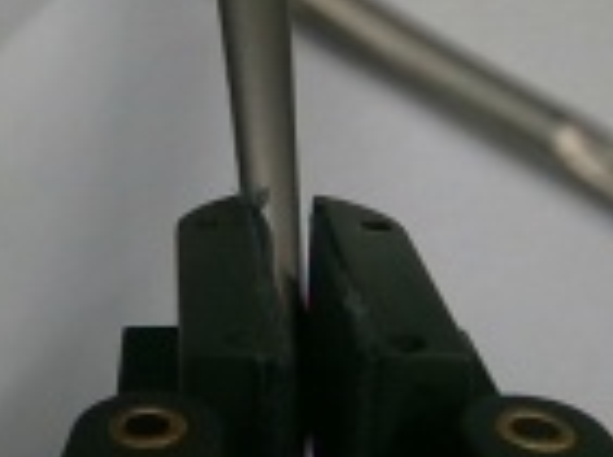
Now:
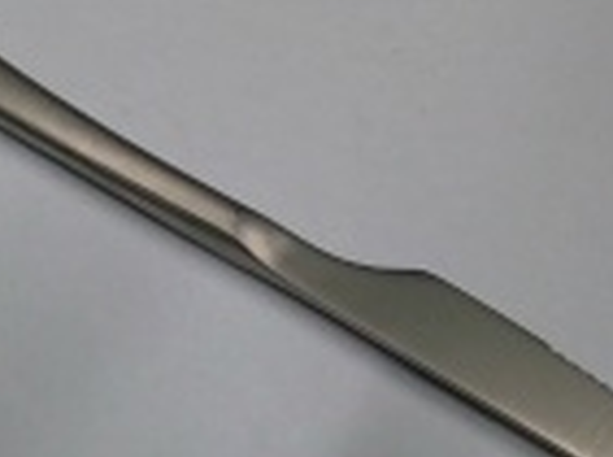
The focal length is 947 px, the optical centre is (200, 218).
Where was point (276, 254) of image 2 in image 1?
[596, 163]
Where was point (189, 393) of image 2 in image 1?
[509, 314]
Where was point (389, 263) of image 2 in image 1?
out of view
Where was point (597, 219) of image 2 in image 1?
out of view
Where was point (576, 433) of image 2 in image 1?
out of view
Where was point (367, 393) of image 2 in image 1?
out of view
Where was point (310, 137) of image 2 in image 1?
out of view
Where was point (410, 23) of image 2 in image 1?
out of view
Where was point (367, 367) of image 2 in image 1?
out of view
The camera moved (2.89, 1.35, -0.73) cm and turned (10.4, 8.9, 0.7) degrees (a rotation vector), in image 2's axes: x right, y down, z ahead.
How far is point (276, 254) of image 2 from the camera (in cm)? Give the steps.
In image 1: (596, 163)
Lens distortion: small
Without the rotation = (596, 163) rotated by (-10.4, -8.9, -0.7) degrees = (434, 331)
Shift in x = 434 - 276 = 158 px
Pixels from centre = 434 - 200 = 234 px
Depth = (focal length * move right - pixels from centre * move ahead) / shift = (947 * 2.89 - 234 * (-0.73)) / 158 = (2736.83 - (-170.82)) / 158 = 2907.65 / 158 = 18.4 cm
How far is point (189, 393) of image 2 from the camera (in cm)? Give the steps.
In image 1: (509, 314)
Lens distortion: small
Without the rotation = (509, 314) rotated by (-10.4, -8.9, -0.7) degrees = (362, 483)
Shift in x = 362 - 189 = 173 px
Pixels from centre = 362 - 200 = 162 px
Depth = (focal length * move right - pixels from centre * move ahead) / shift = (947 * 2.89 - 162 * (-0.73)) / 173 = (2736.83 - (-118.26)) / 173 = 2855.09 / 173 = 16.5 cm
